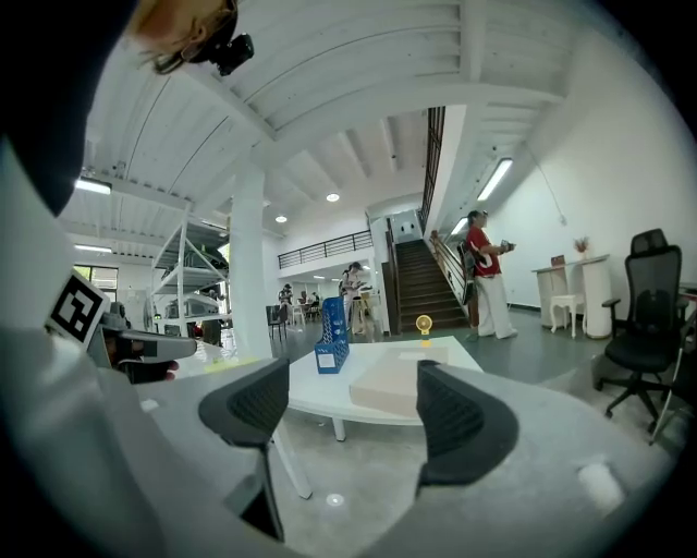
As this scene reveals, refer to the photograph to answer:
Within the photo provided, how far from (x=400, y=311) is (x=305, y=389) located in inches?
119.12

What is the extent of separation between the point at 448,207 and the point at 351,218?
5356 mm

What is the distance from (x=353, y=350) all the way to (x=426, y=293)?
3126 mm

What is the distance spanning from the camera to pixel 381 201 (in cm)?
730.7

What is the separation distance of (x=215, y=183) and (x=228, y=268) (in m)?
1.498

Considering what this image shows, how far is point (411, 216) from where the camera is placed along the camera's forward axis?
8.171m

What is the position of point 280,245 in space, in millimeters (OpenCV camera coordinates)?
(-4205, -2094, 9202)

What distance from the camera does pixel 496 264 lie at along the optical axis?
5.554ft

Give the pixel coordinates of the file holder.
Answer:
[332, 343]

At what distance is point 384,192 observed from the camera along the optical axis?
717.7cm

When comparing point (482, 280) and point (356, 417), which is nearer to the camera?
point (356, 417)

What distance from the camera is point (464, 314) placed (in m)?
2.604

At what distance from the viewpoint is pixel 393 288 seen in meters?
2.845

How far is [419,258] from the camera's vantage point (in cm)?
511.1

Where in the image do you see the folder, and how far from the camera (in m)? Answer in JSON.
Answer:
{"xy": [394, 383], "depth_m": 0.384}

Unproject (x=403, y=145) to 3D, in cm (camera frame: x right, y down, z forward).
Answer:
(207.5, -540.1, 530.4)

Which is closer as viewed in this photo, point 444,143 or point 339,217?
point 444,143

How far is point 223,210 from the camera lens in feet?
18.335

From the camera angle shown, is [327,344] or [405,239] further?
[405,239]
